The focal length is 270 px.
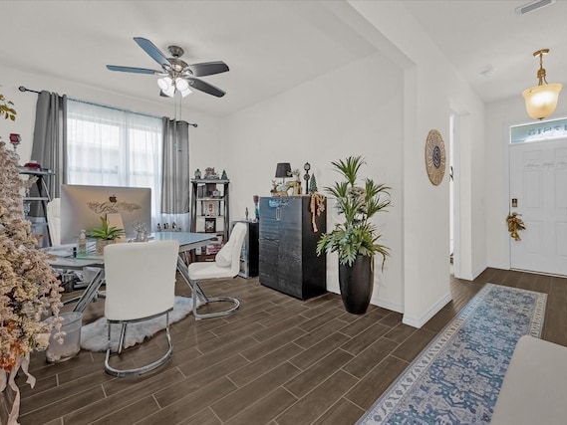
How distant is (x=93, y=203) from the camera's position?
2185 millimetres

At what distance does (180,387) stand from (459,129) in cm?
462

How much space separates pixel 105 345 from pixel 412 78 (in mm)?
3527

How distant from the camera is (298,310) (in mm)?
2948

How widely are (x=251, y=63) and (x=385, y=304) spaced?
3.23 metres

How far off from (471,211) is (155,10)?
4.55 metres

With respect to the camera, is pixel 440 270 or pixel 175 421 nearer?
pixel 175 421

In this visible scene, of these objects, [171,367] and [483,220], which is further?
[483,220]

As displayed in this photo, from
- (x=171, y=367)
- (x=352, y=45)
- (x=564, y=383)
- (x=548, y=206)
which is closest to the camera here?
(x=564, y=383)

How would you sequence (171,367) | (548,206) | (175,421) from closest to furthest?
1. (175,421)
2. (171,367)
3. (548,206)

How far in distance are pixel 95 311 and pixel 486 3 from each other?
4.67 metres

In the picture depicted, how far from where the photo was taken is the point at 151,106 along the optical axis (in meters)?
4.63

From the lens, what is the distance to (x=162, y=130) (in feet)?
15.4

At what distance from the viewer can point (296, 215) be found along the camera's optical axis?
10.8 feet

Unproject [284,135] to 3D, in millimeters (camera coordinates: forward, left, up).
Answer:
(4168, -17, 1175)

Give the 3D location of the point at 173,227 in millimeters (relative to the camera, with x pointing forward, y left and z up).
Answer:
(4812, 1931, -263)

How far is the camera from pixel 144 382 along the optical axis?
70.5 inches

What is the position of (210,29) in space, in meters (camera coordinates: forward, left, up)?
(2.65, 0.71, 1.78)

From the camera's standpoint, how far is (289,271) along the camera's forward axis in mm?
3377

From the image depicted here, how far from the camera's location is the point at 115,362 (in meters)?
2.00

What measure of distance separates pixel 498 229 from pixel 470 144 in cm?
162

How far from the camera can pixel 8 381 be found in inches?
29.8

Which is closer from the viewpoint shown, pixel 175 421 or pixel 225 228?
pixel 175 421
